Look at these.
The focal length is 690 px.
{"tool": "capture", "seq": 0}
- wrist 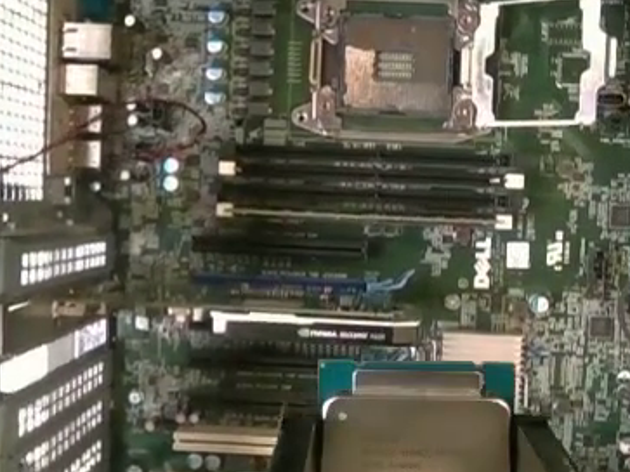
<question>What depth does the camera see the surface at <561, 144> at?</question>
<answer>Roughly 0.347 meters</answer>
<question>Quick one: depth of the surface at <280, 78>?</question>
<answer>Roughly 0.356 meters</answer>
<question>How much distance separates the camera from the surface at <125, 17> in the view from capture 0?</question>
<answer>Roughly 0.350 meters</answer>
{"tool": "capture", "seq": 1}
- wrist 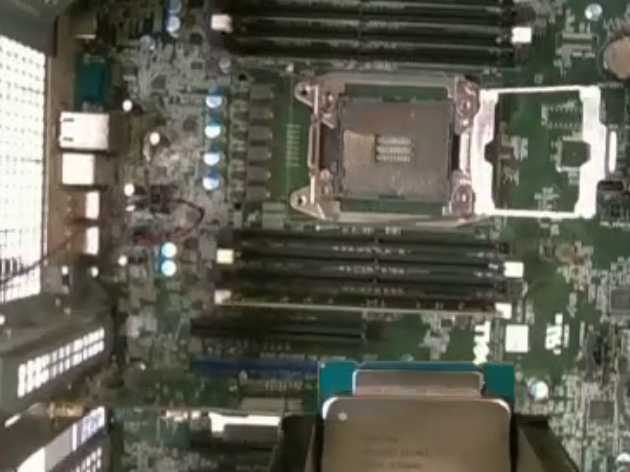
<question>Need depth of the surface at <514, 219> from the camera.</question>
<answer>Roughly 0.348 meters</answer>
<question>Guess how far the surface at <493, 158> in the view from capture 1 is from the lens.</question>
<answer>Roughly 0.342 meters</answer>
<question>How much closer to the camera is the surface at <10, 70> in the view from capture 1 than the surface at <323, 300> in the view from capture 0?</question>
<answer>0.063 meters</answer>
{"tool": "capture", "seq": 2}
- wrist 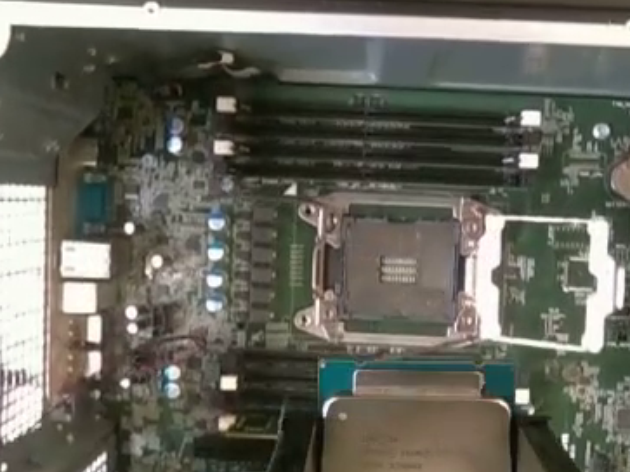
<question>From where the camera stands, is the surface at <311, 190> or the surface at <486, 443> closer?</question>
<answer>The surface at <486, 443></answer>
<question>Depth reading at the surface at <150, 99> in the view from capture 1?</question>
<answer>Roughly 0.359 meters</answer>
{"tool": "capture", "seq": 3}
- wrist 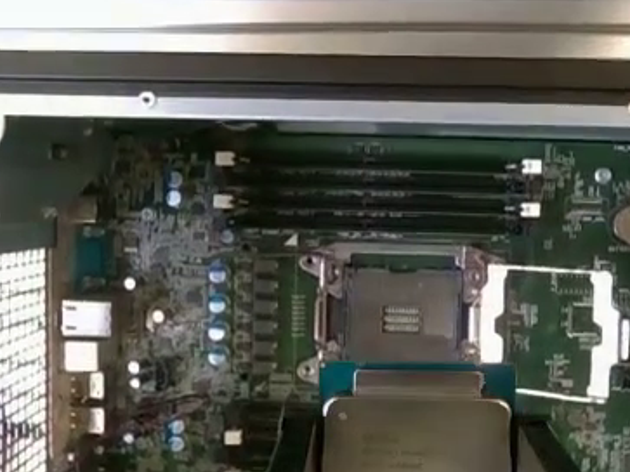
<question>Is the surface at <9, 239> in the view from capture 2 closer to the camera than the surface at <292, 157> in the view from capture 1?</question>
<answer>Yes</answer>
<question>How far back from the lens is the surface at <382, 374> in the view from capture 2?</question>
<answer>Roughly 0.159 meters</answer>
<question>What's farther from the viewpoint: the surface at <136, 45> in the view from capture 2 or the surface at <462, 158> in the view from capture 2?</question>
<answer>The surface at <462, 158> in the view from capture 2</answer>
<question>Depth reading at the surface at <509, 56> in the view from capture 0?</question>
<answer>Roughly 0.347 meters</answer>
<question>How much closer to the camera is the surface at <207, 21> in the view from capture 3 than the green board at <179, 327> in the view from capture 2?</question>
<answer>0.161 meters</answer>
